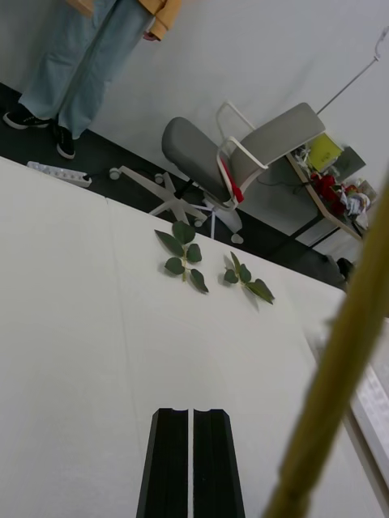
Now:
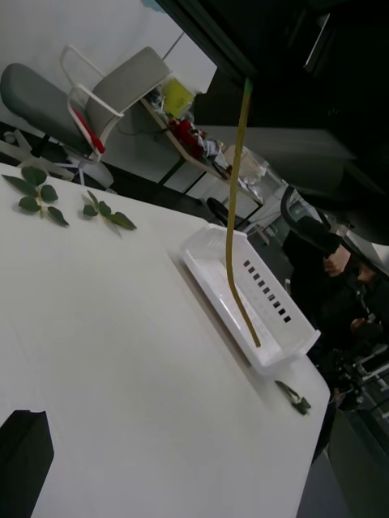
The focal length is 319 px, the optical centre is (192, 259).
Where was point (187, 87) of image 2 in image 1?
[336, 141]
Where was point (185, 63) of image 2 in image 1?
[337, 118]
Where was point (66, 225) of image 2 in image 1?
[206, 291]
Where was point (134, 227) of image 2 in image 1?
[272, 299]
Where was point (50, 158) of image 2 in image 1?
[188, 199]
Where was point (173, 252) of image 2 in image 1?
[311, 333]
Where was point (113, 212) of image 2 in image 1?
[253, 279]
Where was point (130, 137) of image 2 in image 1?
[266, 187]
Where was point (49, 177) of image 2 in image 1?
[196, 235]
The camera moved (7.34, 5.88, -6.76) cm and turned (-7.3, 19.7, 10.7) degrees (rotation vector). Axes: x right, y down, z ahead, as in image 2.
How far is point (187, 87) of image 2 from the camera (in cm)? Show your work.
Match in image 1: (336, 141)
Lens distortion: small
Corrected for the turn = (336, 141) rotated by (7.3, -19.7, -10.7) degrees = (196, 89)
Disparity in x = 196 - 187 = 9 px, too small to triangulate
Estimated depth ~ 254.2 cm
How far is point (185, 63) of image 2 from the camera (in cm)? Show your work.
Match in image 1: (337, 118)
Lens distortion: small
Corrected for the turn = (337, 118) rotated by (7.3, -19.7, -10.7) degrees = (193, 65)
Disparity in x = 193 - 185 = 8 px, too small to triangulate
Estimated depth ~ 235.7 cm
